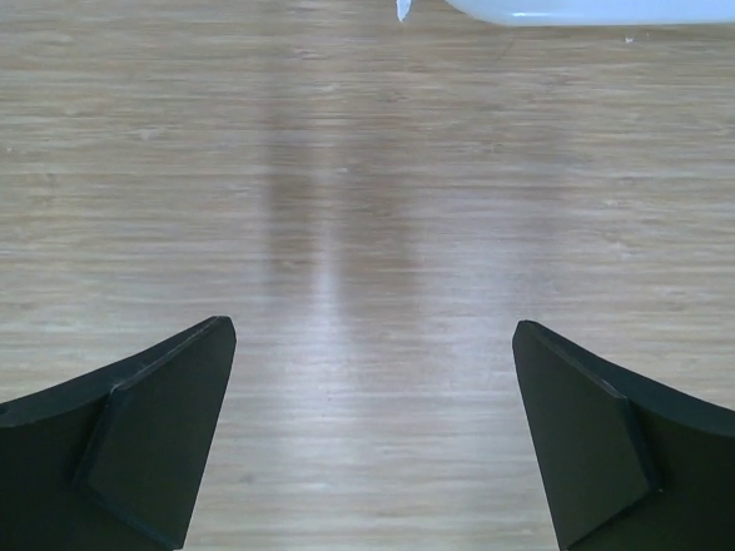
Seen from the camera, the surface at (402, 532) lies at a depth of 29 centimetres.
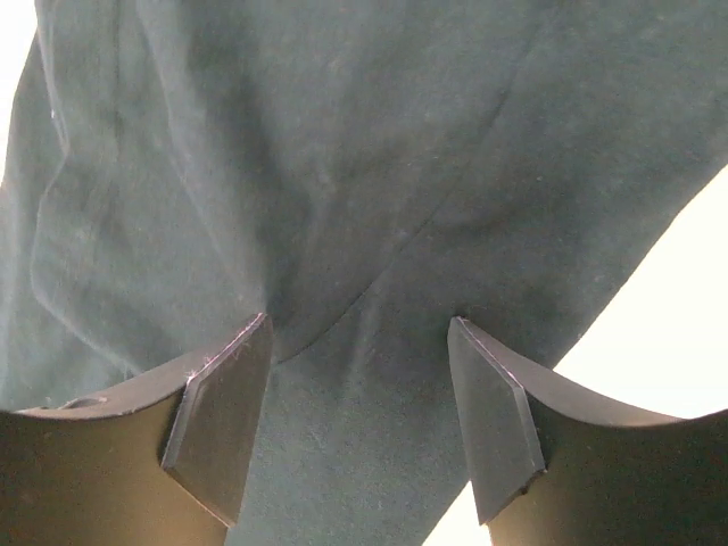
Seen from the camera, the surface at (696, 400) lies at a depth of 13 centimetres.
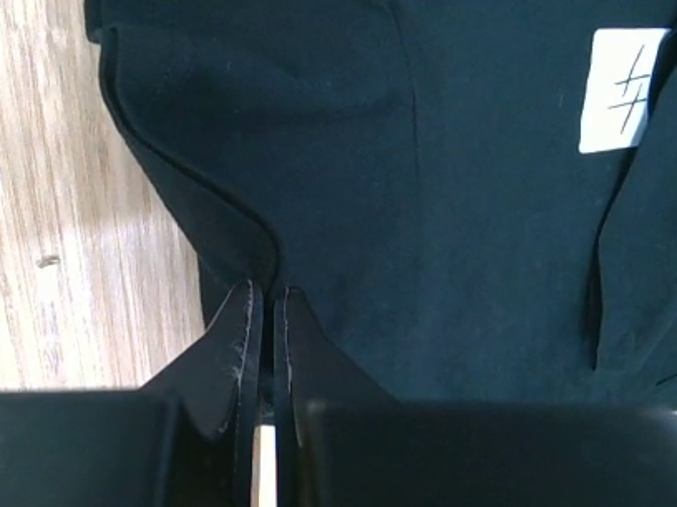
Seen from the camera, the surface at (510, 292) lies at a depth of 28 centimetres.
